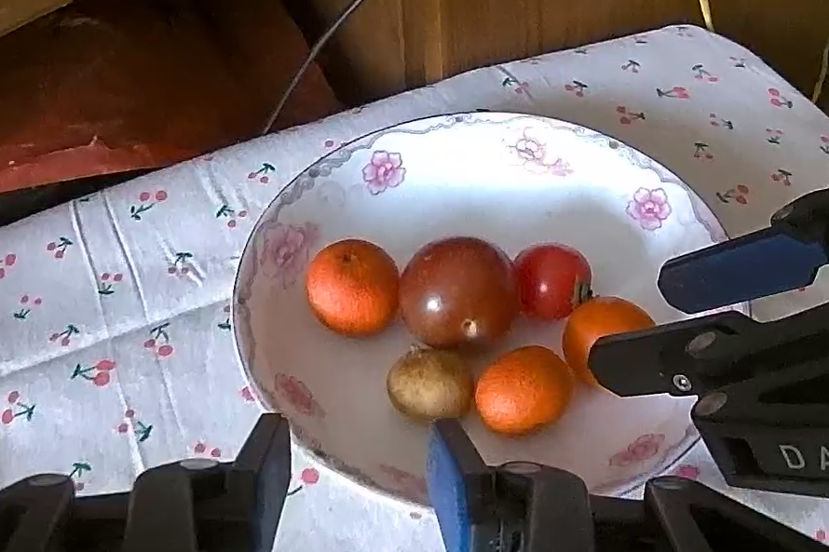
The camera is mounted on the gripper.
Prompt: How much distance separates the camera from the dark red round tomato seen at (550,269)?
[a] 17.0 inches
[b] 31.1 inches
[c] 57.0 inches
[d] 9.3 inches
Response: d

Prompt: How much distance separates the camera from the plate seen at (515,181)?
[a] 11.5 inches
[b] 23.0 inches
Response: a

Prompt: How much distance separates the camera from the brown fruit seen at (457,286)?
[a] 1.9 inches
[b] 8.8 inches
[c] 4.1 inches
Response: b

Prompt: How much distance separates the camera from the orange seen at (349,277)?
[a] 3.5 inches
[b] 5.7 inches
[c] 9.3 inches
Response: c

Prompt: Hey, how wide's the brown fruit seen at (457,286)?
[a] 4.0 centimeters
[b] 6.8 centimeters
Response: a

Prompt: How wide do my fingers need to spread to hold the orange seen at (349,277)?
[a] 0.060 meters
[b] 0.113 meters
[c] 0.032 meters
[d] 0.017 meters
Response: c

